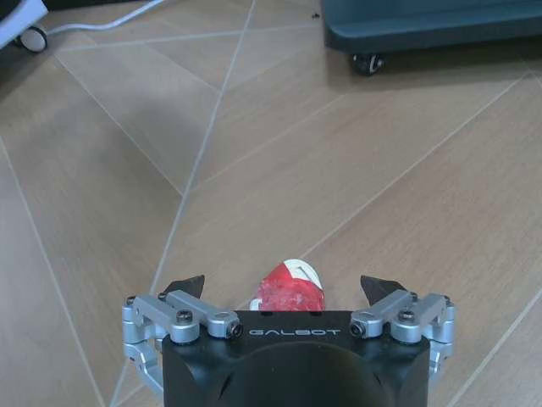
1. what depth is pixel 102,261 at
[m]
It's about 0.313 m away.
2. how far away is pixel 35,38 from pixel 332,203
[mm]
Looks like 696 mm.
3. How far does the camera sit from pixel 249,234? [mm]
About 309 mm from the camera.
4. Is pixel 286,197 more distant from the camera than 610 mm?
no
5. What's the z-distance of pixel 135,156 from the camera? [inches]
Roughly 16.1 in from the viewpoint.
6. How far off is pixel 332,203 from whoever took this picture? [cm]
Close to 31.8 cm.
